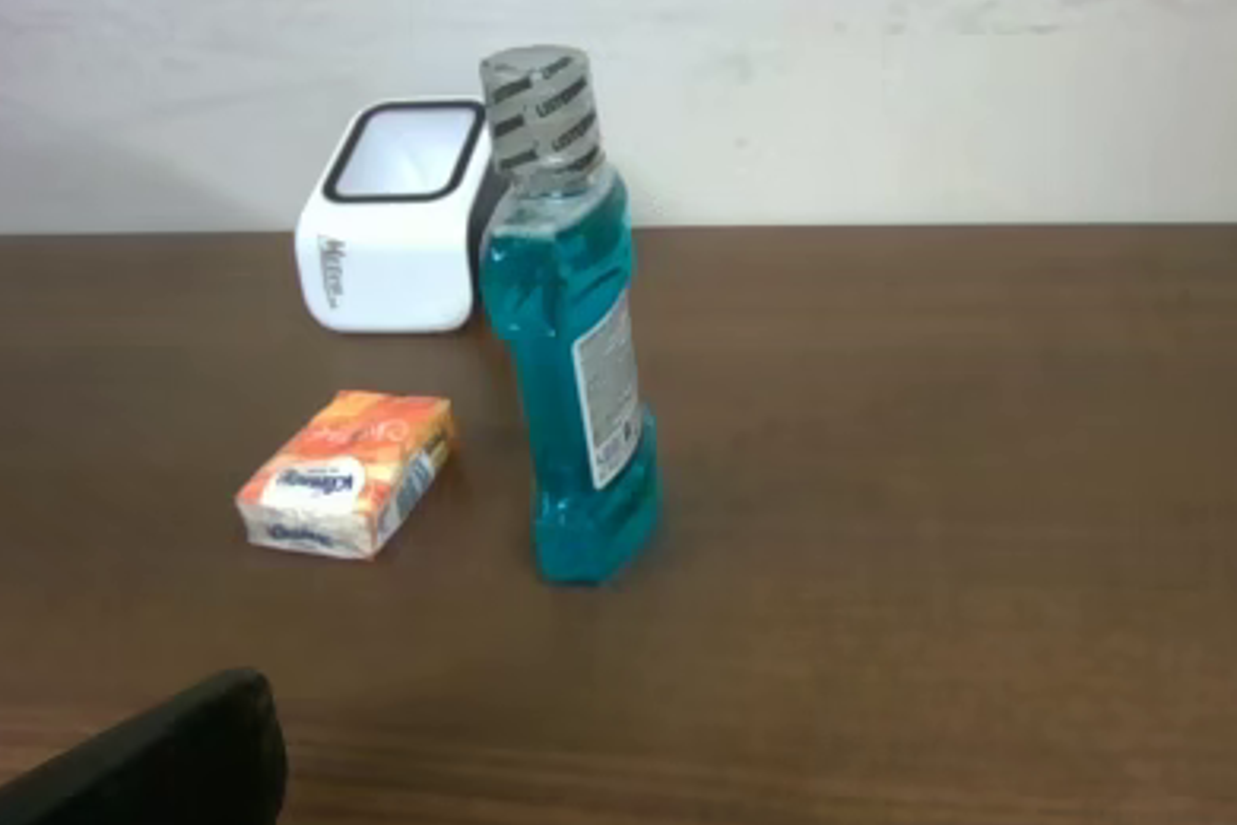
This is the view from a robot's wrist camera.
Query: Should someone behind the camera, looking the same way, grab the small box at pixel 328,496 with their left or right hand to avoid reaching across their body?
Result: Left
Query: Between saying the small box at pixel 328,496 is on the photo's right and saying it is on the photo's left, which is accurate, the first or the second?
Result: The second
